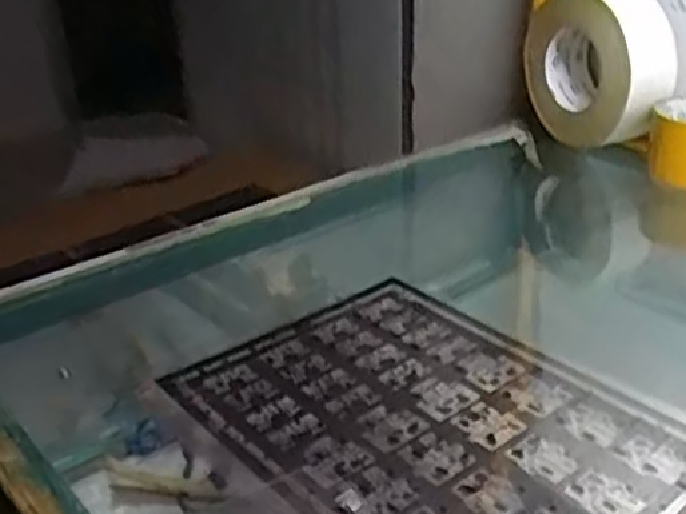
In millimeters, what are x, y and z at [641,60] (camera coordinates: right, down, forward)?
(253, -166, 729)

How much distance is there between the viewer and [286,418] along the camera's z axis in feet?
1.466

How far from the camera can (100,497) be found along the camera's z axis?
64.5 cm

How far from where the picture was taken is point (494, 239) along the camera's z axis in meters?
0.928

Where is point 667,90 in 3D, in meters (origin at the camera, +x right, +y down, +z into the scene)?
(0.282, -0.145, 0.745)

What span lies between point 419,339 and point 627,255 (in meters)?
0.404

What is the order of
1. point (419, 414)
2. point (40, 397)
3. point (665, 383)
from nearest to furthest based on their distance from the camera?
point (419, 414)
point (40, 397)
point (665, 383)

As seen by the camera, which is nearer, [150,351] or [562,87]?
[150,351]

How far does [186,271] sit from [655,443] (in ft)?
1.230

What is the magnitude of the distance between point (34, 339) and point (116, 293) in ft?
0.210

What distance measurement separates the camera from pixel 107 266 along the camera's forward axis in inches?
24.25

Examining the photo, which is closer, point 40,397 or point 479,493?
point 479,493

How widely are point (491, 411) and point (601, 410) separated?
0.181 ft

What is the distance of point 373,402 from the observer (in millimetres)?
459

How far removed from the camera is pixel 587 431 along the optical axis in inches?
16.87

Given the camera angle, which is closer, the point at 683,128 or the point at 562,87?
the point at 683,128

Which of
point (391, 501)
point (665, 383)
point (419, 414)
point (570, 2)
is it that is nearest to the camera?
point (391, 501)

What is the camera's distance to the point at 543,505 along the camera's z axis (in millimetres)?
386

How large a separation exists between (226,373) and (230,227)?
204 mm

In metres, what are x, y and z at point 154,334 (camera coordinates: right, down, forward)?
(-0.157, 0.064, 0.713)

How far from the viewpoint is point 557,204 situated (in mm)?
914

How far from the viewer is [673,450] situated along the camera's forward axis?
0.413m

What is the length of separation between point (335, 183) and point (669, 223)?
318 mm
